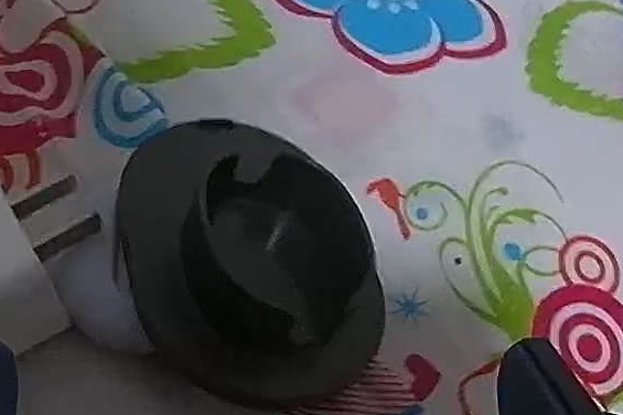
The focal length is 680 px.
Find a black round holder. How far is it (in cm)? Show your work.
Position in the image: (246, 244)
Edges: (130, 291), (368, 232)
Apparent size = √((368 − 130)² + (291 − 232)²) = 245 px
Physical size ≈ 4.8 cm
Depth = focal length × physical size / apparent size = 680 × 4.8 / 245 = 13.3 cm
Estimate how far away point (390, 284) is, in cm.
15.0
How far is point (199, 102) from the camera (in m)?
0.184
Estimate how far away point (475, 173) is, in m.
0.172
